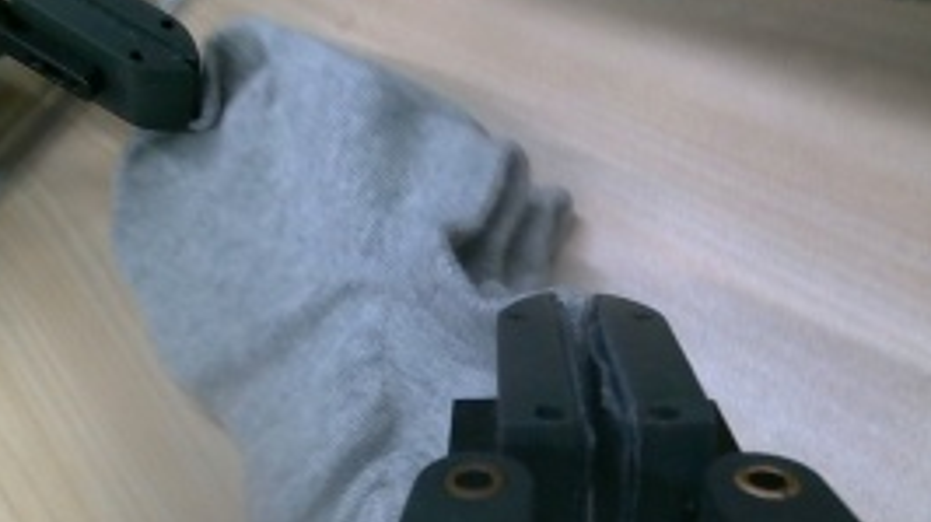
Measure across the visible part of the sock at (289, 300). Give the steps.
True span ≈ 8.2 cm
Edges: (211, 416), (431, 92)
Span in pixels = √((431 − 211)² + (416 − 92)²) = 392 px
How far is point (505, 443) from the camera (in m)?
0.071
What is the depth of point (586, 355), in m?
0.092
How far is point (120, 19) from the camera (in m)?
0.176
